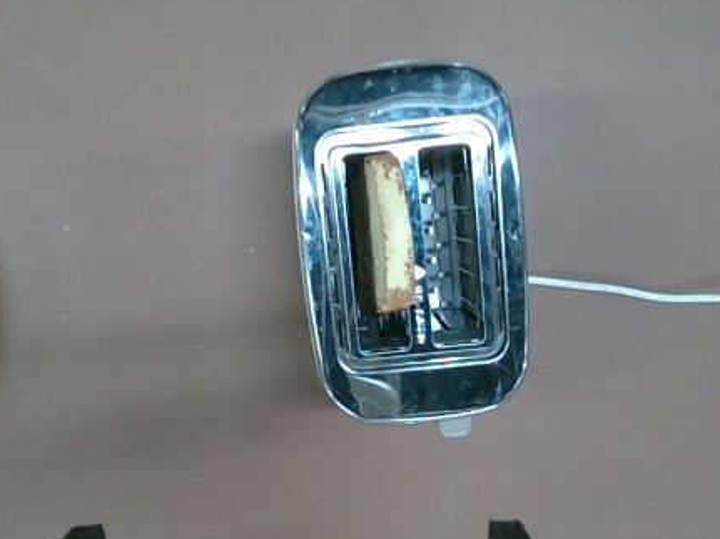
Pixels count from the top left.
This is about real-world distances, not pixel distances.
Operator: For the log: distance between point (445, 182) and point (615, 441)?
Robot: 34.1 centimetres
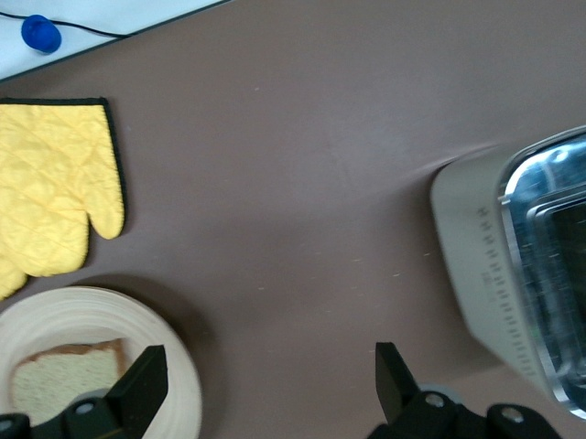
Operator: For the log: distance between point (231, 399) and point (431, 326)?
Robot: 29.4 centimetres
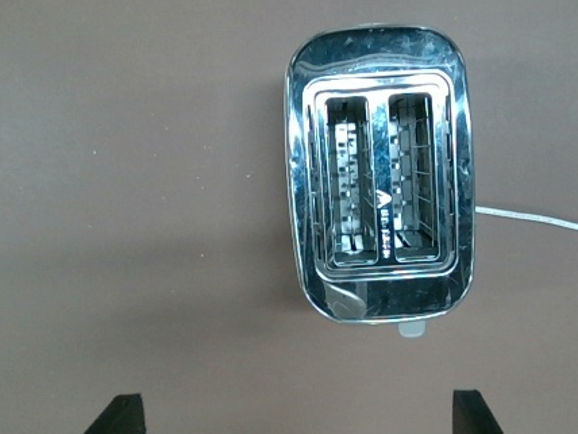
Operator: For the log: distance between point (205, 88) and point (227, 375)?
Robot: 34.5 centimetres
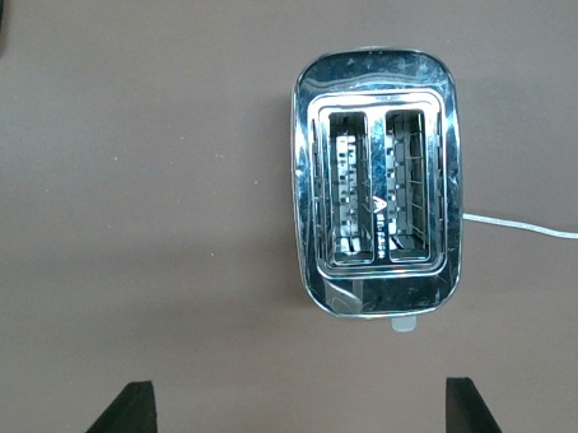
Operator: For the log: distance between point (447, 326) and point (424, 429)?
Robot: 14.7 centimetres
